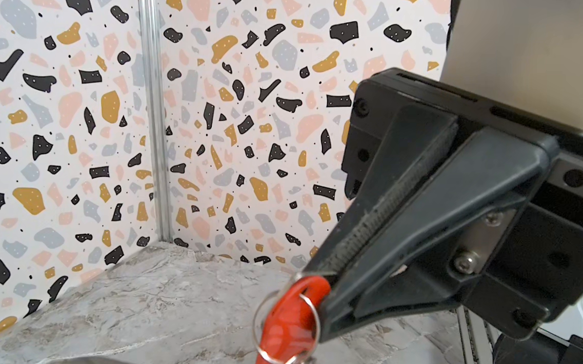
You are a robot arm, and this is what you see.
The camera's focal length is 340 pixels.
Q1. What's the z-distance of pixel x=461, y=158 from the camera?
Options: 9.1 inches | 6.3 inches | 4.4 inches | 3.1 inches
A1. 4.4 inches

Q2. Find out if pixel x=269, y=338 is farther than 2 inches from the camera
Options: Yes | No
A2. Yes

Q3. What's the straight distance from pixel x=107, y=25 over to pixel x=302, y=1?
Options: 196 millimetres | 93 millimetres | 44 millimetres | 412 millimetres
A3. 412 millimetres

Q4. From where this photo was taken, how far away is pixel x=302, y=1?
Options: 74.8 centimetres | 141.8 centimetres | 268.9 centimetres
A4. 74.8 centimetres

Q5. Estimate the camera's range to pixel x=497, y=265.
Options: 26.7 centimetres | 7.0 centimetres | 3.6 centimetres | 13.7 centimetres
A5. 13.7 centimetres

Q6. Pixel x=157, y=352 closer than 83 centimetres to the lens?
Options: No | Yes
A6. Yes

